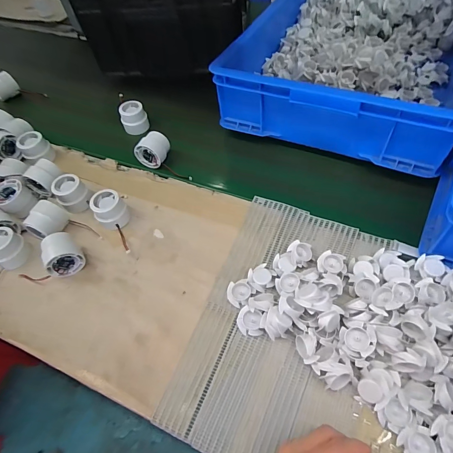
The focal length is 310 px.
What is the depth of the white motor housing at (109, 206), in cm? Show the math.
Opposite edges: (89, 207), (128, 207)
Real size ≈ 6.5 cm
Size in pixels = 128 - 89 = 39 px
Depth = focal length * real size / size in pixels = 310 * 6.5 / 39 = 51.7 cm
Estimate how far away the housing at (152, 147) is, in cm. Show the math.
Opposite edges: (164, 135), (141, 164)
Real size ≈ 7.1 cm
Size in pixels = sqrt((164 - 141)^2 + (164 - 135)^2) = 37 px
Depth = focal length * real size / size in pixels = 310 * 7.1 / 37 = 59.5 cm
